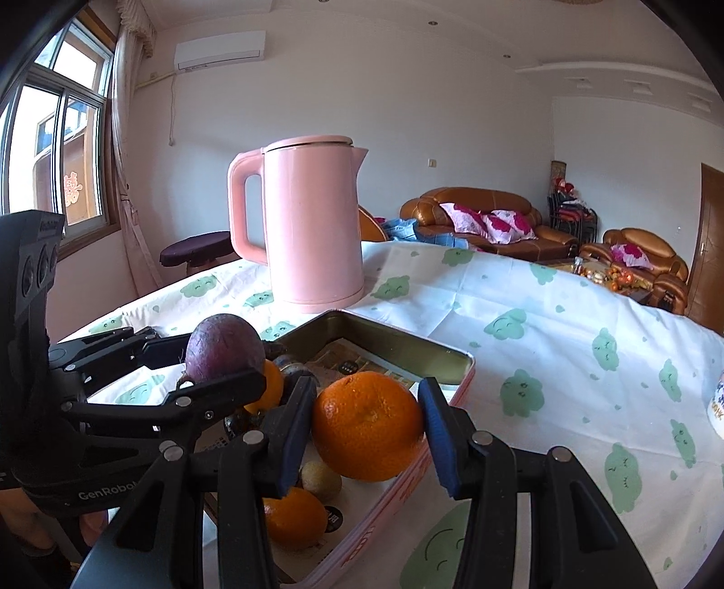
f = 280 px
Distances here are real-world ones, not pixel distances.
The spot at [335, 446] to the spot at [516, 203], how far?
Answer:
362.6 cm
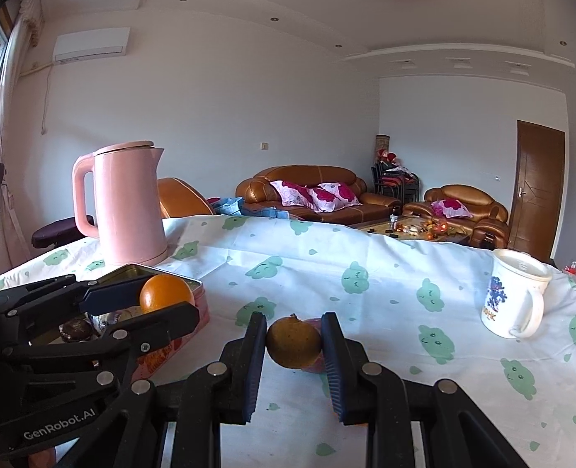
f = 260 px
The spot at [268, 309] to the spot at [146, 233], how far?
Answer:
27.4 cm
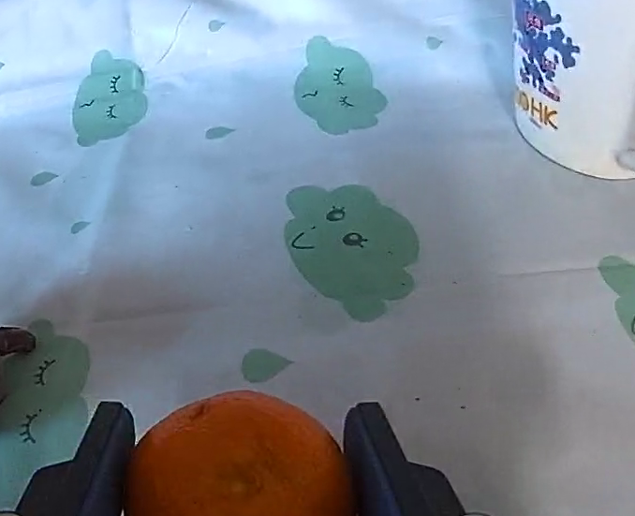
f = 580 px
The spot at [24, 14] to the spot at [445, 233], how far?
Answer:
27.8 cm
